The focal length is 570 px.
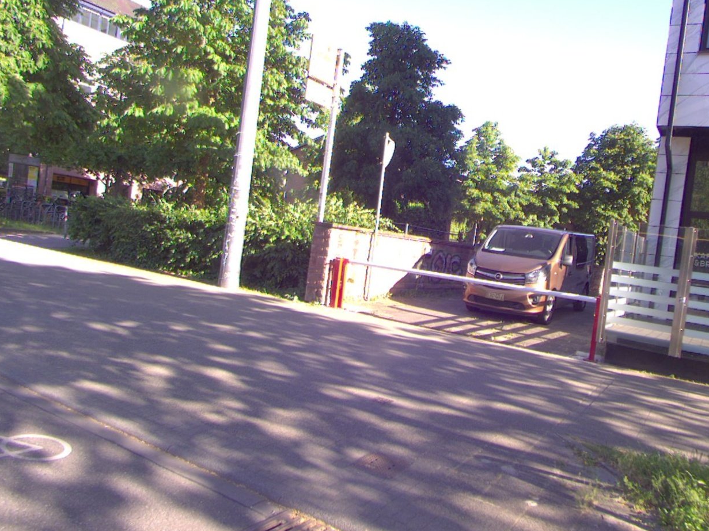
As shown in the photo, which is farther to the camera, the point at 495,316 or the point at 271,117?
the point at 271,117

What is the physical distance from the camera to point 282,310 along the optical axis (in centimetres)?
1031

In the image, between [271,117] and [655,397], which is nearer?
[655,397]

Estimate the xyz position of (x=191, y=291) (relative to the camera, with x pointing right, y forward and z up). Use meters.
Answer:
(-3.09, 11.39, -0.49)

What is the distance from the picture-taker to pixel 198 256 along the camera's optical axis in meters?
13.9

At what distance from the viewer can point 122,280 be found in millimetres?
12055

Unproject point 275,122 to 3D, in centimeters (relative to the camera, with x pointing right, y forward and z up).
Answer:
(-211, 1578, 374)

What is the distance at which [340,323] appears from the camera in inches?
375

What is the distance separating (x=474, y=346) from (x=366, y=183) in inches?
617

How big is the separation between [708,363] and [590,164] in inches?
1192

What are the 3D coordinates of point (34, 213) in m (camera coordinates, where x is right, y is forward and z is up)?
(-12.53, 24.21, 1.98)

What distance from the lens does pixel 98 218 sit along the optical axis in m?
15.7

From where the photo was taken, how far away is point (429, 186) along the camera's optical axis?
906 inches

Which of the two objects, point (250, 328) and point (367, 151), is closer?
point (250, 328)

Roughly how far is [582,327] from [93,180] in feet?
212

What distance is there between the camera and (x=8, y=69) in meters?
21.4

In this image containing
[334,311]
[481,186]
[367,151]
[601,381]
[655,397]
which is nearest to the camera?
[655,397]

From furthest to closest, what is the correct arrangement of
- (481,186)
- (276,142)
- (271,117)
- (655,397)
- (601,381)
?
(481,186) > (276,142) > (271,117) > (601,381) > (655,397)

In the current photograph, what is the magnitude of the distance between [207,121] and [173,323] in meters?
7.01

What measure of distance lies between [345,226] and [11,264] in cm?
711

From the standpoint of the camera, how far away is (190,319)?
8549mm

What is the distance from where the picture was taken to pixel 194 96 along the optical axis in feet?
49.8

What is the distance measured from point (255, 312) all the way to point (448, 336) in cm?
325
